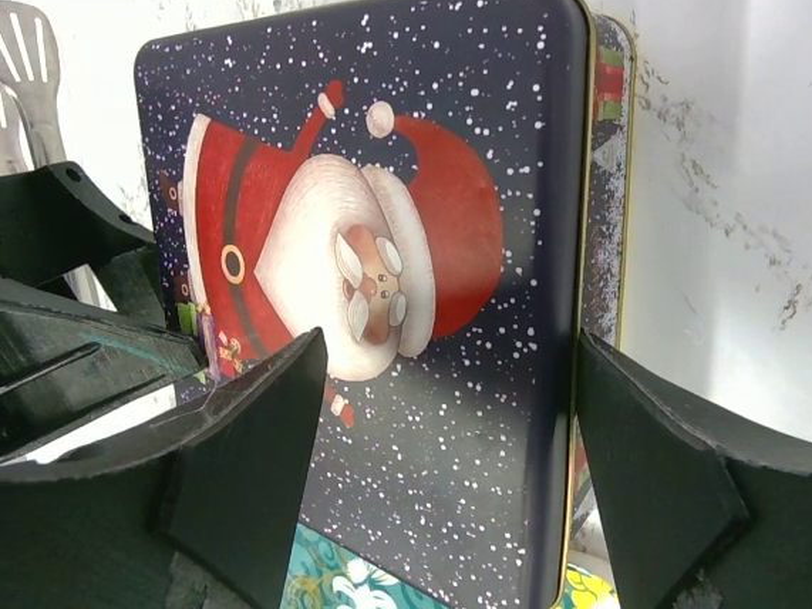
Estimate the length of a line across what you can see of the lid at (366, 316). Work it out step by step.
Physical span ≈ 16.4 cm
Edges: (361, 2), (371, 561)
Apparent span = √((371 − 361)² + (561 − 2)²) = 559 px
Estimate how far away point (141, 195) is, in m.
0.364
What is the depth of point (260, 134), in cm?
16.5
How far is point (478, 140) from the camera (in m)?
0.125
